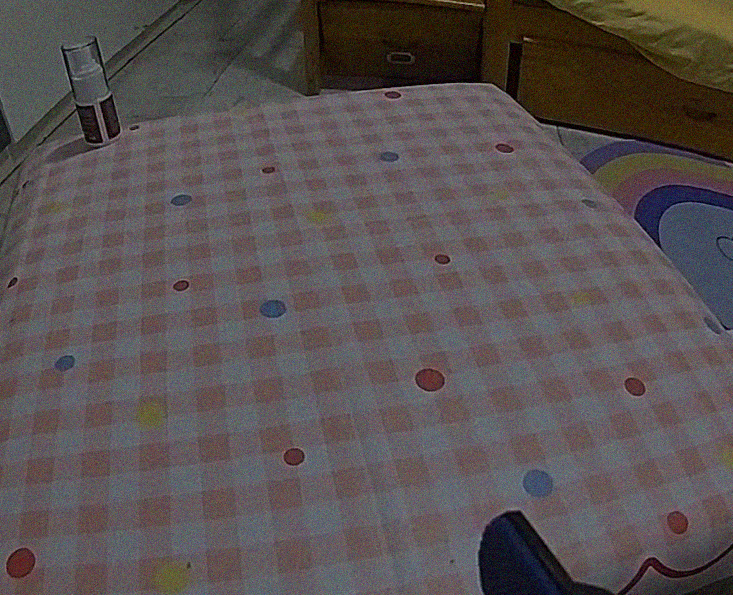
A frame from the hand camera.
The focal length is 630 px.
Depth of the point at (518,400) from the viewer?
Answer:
Looks like 31.3 cm.
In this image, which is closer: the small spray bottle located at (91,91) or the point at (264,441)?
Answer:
The point at (264,441) is closer.
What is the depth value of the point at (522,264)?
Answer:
The depth is 39.4 cm.
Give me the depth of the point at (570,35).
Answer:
I'd say 132.2 cm.
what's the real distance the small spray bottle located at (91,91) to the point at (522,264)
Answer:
They're about 36.5 cm apart.
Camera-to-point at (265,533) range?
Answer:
Depth: 25.2 cm.
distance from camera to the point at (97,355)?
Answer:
Close to 32.4 cm.
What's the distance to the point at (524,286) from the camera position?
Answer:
It's roughly 37.8 cm from the lens.
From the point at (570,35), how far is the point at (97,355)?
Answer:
Just about 134.1 cm.
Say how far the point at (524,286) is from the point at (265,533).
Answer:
Roughly 21.5 cm in a straight line.
